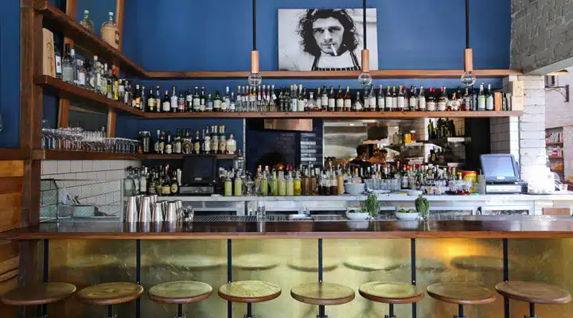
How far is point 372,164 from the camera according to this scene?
641cm

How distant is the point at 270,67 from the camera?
5.75 meters

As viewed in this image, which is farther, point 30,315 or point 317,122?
point 317,122

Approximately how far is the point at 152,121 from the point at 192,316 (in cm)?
322

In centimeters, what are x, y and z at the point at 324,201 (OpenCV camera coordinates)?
(45, 51, 515)

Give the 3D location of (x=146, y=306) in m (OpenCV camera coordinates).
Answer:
(-1.03, 1.09, 3.19)

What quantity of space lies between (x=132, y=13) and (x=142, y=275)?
3797 millimetres

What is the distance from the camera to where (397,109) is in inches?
215

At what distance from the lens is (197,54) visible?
5.79m

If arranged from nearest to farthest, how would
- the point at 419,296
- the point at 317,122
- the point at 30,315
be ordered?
the point at 419,296, the point at 30,315, the point at 317,122

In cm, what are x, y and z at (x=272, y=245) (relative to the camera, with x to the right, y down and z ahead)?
(-10, 63, 317)

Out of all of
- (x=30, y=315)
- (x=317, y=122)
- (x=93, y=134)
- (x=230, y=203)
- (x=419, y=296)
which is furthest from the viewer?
(x=317, y=122)

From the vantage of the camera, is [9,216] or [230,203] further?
[230,203]

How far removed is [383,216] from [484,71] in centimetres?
278

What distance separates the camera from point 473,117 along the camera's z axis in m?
5.76

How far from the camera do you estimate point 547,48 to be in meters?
4.98

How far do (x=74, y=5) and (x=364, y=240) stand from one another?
3166 mm

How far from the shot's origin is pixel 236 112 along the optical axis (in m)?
5.41

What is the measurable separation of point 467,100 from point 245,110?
284 cm

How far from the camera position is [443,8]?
5.84 m

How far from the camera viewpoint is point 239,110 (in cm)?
552

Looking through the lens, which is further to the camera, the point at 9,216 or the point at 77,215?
the point at 77,215

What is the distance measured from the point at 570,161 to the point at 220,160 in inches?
354
